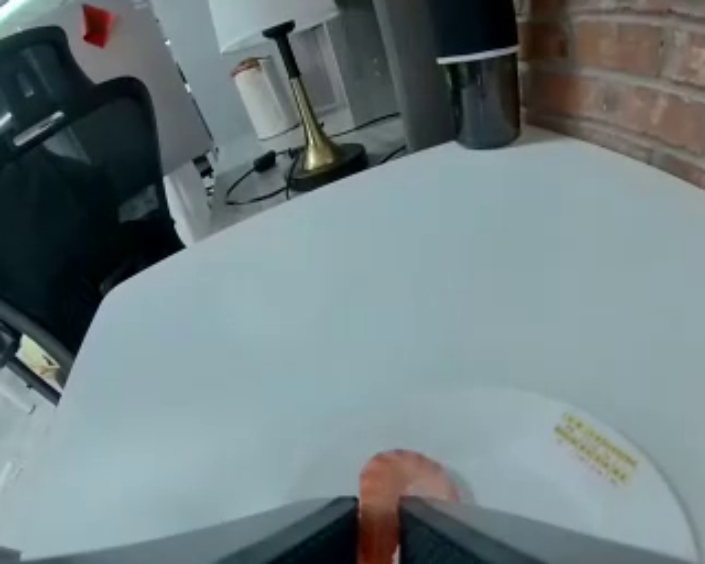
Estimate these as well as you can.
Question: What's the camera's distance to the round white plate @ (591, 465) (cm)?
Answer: 8.9 centimetres

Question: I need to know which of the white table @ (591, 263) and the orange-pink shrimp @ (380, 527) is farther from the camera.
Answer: the white table

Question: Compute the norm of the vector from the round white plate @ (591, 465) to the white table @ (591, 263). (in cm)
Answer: 13.8 centimetres

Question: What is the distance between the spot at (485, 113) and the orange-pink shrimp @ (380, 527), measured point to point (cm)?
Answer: 39.3 centimetres

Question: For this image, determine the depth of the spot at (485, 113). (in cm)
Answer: 34.1 centimetres

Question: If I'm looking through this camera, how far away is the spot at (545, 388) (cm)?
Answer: 13.0 centimetres

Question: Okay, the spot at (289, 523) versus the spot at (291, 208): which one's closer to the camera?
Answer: the spot at (289, 523)

